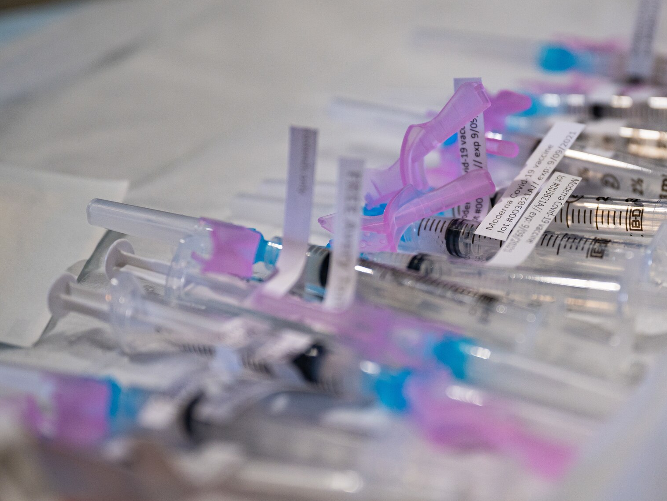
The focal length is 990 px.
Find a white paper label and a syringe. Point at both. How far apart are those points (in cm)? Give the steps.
White paper label: pixel (294, 211), depth ≈ 21.6 cm
Syringe: pixel (413, 342), depth ≈ 20.2 cm
Gap in the image plane ≈ 3.8 cm
Depth gap = 21.6 - 20.2 = 1.4 cm
Distance = √(gap in the image plane² + depth gap²) = √(3.8² + 1.4²) = 4.0 cm
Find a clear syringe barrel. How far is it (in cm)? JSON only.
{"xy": [650, 112], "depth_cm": 30.0}
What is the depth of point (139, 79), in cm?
36.8
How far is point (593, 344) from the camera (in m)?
0.204
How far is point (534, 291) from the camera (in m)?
0.217
